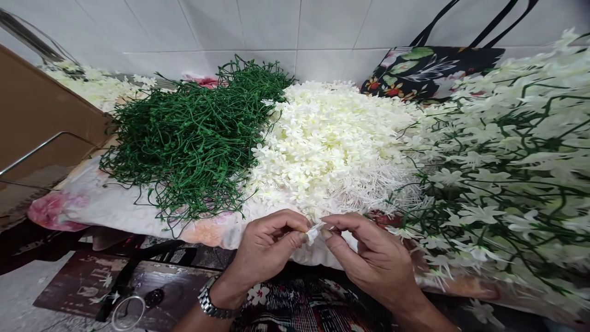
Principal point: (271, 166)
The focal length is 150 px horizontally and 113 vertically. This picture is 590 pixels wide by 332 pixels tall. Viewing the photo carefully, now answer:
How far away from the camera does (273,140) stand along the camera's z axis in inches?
10.00

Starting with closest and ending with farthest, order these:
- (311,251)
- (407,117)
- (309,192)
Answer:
1. (311,251)
2. (309,192)
3. (407,117)

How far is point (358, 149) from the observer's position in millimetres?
256

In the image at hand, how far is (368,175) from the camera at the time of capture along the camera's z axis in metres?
0.241

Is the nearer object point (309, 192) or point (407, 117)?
point (309, 192)

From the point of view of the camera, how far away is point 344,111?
0.886ft

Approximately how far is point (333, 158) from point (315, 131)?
68mm

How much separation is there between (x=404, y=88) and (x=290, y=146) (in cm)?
37.7

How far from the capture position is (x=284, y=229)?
19.1cm

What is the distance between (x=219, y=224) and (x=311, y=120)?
0.911ft

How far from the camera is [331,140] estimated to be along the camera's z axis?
10.10 inches

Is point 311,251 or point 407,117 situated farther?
point 407,117

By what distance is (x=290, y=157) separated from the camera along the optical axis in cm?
26.6

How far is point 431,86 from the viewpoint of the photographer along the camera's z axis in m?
0.342

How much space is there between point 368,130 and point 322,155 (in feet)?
0.430

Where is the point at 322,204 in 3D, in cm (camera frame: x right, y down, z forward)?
(8.6, 8.5, 24.7)

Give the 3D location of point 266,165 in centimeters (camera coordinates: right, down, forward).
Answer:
(-0.9, -0.3, 25.2)

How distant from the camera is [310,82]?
1.404 ft

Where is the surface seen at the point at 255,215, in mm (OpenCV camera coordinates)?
(-28, 107, 240)

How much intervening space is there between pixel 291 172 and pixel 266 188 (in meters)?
0.058

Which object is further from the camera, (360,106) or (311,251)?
(360,106)

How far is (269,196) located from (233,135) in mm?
160

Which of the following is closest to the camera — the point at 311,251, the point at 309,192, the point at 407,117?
the point at 311,251
